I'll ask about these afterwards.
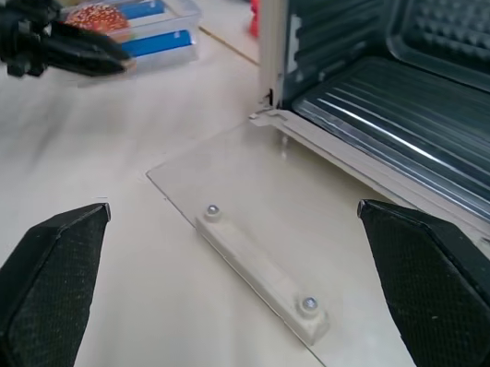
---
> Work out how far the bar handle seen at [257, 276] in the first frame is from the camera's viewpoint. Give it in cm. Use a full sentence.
From the lens, the bar handle seen at [257, 276] in the first frame is about 25.1 centimetres away.
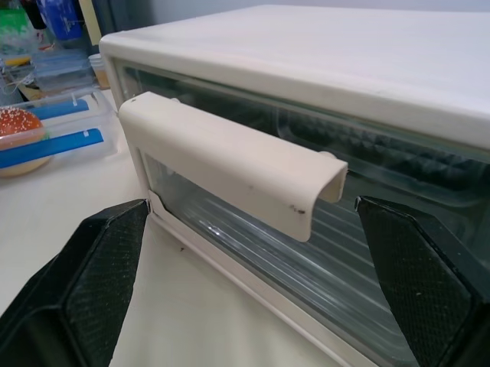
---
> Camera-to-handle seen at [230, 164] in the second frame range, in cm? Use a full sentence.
Looking through the camera, the handle seen at [230, 164] in the second frame is about 11.9 centimetres away.
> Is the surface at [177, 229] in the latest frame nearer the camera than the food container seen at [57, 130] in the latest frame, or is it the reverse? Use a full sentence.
Checking the surface at [177, 229] in the latest frame against the food container seen at [57, 130] in the latest frame, the one with less depth is the surface at [177, 229] in the latest frame.
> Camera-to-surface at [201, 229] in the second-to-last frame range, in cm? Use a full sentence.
In camera coordinates, the surface at [201, 229] in the second-to-last frame has a depth of 28.5 centimetres.
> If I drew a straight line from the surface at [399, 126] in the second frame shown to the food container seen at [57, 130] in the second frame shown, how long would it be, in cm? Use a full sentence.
The direct distance between the surface at [399, 126] in the second frame shown and the food container seen at [57, 130] in the second frame shown works out to 41.1 centimetres.
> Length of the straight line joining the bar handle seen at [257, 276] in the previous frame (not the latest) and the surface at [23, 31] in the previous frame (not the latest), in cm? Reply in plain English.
Straight-line distance, the bar handle seen at [257, 276] in the previous frame (not the latest) to the surface at [23, 31] in the previous frame (not the latest): 27.2 centimetres.
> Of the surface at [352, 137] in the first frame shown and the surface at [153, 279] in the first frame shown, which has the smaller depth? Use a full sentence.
In the comparison between the surface at [352, 137] in the first frame shown and the surface at [153, 279] in the first frame shown, the closer to the camera is the surface at [153, 279] in the first frame shown.
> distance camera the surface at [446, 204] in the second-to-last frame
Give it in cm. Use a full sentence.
The range from the camera to the surface at [446, 204] in the second-to-last frame is 27.4 centimetres.
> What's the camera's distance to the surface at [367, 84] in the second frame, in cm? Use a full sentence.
The estimated depth of the surface at [367, 84] in the second frame from the camera is 10.9 centimetres.
